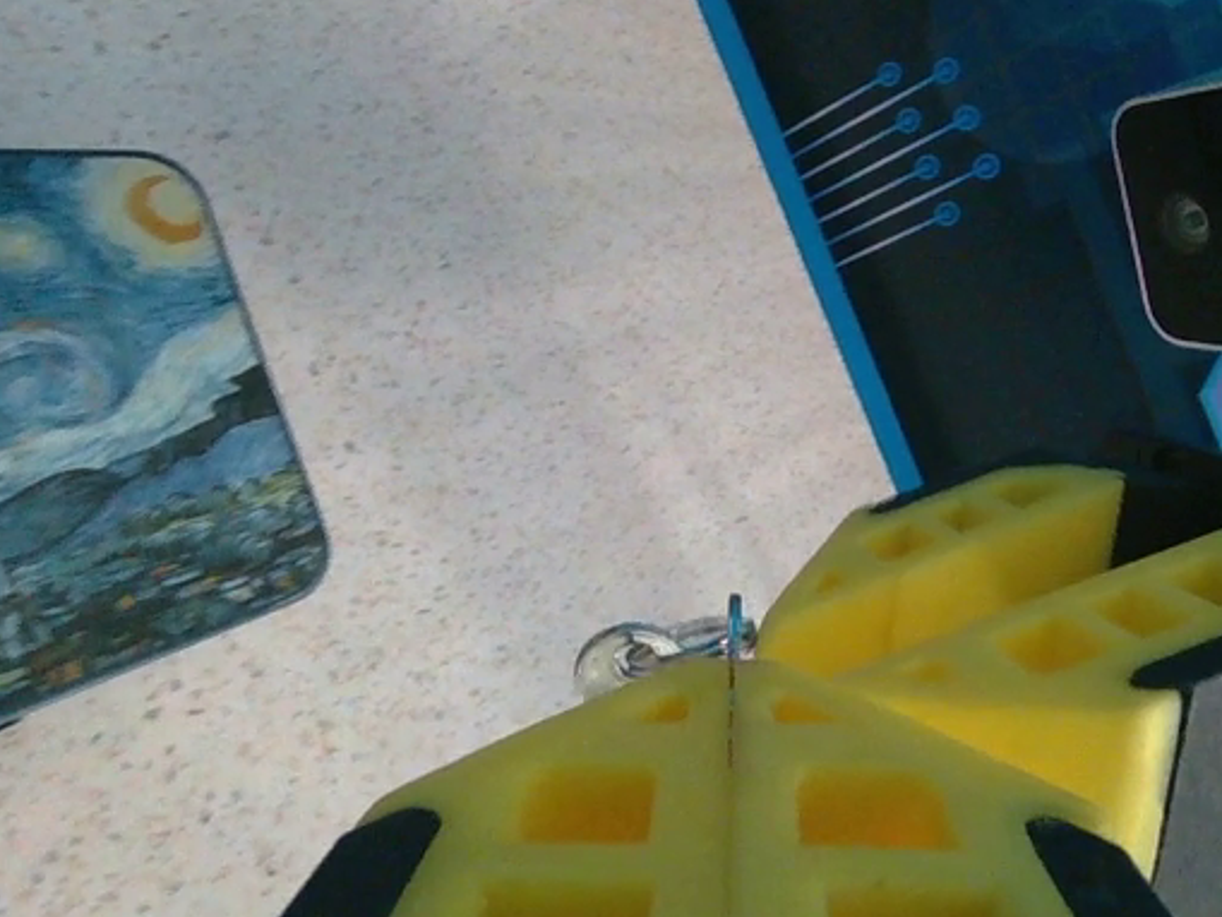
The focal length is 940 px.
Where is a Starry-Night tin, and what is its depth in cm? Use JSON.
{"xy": [94, 445], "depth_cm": 21.8}
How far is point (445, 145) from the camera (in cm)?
44.2
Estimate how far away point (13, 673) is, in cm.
19.3
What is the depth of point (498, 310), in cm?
43.3
